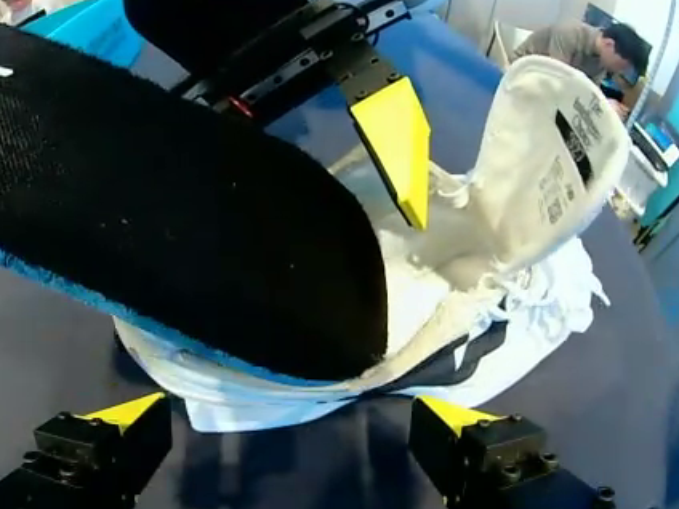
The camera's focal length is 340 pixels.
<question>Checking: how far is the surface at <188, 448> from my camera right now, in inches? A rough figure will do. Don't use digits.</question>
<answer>six inches</answer>
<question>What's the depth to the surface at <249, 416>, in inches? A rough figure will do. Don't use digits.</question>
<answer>six inches</answer>
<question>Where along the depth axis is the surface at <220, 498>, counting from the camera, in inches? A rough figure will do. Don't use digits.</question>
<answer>six inches</answer>
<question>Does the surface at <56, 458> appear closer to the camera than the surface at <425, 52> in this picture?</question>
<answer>yes</answer>
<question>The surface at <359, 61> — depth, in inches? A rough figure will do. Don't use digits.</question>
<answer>five inches</answer>
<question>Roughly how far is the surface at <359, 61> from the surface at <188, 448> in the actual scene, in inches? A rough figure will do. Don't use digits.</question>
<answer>eight inches</answer>
